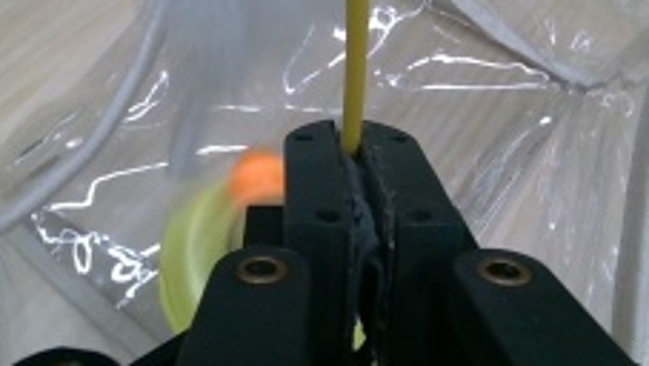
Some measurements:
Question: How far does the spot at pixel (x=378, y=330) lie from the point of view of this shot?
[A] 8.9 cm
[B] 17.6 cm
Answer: A

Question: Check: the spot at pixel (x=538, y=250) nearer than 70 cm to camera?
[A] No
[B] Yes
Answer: B

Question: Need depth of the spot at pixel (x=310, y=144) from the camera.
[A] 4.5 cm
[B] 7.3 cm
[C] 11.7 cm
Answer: C

